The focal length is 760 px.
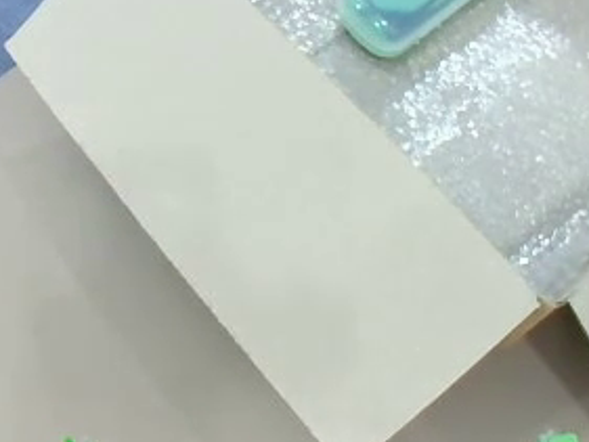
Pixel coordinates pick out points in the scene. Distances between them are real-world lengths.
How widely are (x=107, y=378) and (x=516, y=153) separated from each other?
0.29 meters

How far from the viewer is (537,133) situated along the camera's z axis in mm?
485

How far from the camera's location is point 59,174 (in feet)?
1.61

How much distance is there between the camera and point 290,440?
427 millimetres

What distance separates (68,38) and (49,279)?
15.2 centimetres

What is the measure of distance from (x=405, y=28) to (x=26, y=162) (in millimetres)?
271

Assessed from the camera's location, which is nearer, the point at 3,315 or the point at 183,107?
the point at 183,107

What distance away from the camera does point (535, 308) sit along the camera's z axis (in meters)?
0.34

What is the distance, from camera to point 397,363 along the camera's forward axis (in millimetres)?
361

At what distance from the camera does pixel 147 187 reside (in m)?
0.41

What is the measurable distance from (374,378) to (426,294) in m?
0.05

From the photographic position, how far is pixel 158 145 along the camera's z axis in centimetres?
41.6

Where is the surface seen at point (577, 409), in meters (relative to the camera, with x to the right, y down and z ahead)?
(0.171, 0.113, 0.428)

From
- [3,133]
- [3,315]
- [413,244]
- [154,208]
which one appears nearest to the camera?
[413,244]

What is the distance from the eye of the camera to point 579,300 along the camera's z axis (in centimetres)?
34.4

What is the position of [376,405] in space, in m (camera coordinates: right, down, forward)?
(0.040, 0.090, 0.361)

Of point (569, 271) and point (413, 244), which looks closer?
point (413, 244)

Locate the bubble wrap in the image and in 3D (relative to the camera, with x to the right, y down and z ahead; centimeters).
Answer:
[537, 116], at (16.3, -7.1, 48.9)
